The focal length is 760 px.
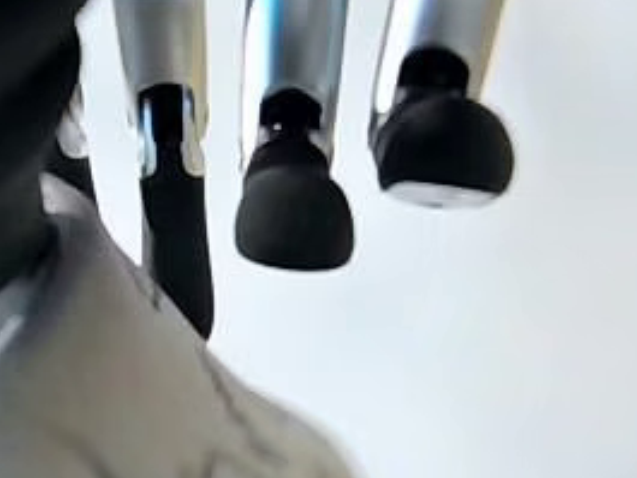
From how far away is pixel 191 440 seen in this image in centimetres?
9.6

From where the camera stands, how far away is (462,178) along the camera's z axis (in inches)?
5.93

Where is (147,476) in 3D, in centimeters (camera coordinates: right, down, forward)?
(-2.0, 2.9, 8.8)

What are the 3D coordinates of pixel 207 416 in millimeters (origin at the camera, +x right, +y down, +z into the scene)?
(-15, 24, 100)

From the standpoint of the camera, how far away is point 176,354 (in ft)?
0.32

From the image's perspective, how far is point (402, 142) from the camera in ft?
0.45

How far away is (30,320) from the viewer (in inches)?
3.04

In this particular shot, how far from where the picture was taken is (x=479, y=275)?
0.38 metres

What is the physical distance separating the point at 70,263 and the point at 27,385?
15mm

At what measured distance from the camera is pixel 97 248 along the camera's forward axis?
0.09m

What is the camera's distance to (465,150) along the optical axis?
144 millimetres

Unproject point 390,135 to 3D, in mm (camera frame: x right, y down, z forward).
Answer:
(11, -17, 136)

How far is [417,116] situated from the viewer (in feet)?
0.44
